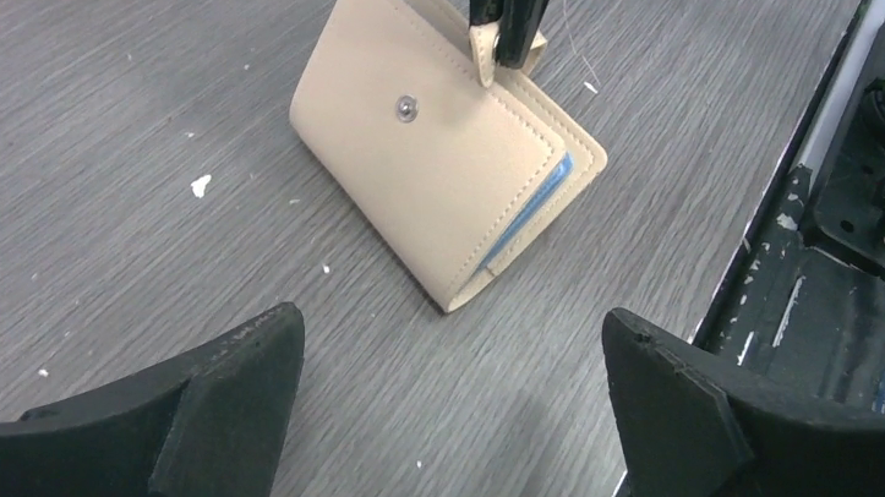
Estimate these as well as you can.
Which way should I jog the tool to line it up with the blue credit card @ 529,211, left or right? right
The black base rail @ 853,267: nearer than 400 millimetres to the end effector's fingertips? yes
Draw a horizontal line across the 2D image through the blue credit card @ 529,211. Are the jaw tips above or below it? below
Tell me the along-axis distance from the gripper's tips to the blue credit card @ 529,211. 3.7 centimetres
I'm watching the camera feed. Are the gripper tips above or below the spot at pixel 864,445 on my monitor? above
